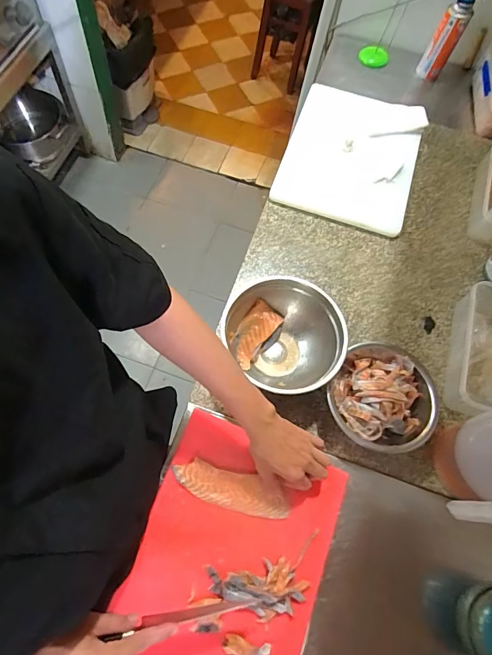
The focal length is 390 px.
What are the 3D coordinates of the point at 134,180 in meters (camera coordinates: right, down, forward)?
(-0.634, -0.819, 2.138)

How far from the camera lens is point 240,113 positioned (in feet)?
7.659

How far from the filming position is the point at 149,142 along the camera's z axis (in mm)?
2216

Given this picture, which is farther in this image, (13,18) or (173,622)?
(13,18)

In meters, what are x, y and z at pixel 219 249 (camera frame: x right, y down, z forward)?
(-0.148, -0.398, 1.997)

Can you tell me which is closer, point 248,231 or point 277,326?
point 277,326

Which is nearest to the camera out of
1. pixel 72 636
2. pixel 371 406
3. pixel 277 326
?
pixel 72 636

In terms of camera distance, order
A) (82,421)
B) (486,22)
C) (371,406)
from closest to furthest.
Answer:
(82,421) < (371,406) < (486,22)

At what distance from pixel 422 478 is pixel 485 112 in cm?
95.2

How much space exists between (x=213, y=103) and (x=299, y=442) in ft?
7.864

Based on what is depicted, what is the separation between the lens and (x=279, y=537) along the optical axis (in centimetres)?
60.5

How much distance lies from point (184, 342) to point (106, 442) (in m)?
0.165

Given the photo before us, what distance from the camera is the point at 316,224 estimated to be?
903 millimetres

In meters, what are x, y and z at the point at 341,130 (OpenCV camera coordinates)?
(0.236, -0.503, 1.020)

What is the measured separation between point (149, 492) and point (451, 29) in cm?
131.0

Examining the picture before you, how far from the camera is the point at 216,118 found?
7.840 ft

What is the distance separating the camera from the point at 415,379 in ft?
2.386

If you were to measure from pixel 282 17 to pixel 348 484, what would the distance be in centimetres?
256.1

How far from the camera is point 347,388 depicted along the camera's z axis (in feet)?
2.352

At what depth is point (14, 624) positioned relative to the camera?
0.297 meters

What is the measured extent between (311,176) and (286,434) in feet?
2.265

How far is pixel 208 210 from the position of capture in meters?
2.081

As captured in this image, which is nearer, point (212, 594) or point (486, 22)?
point (212, 594)
